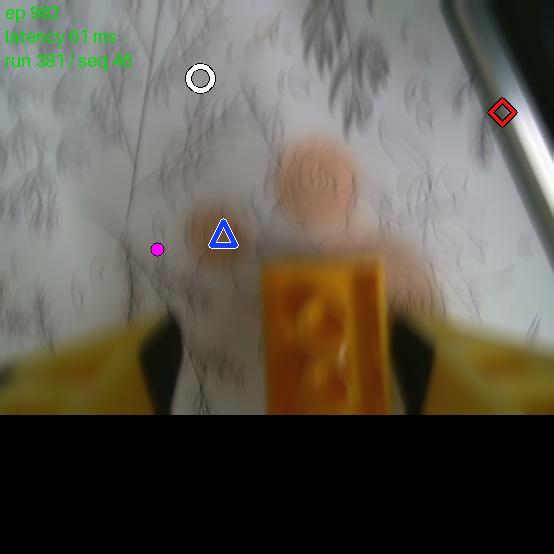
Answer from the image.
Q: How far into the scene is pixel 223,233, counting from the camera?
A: 11.6 cm.
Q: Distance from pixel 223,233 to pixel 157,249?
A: 2.6 cm.
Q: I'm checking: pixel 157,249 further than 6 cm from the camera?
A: Yep.
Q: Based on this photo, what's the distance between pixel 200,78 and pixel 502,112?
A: 10.0 cm.
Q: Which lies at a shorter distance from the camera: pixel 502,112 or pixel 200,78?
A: Pixel 502,112.
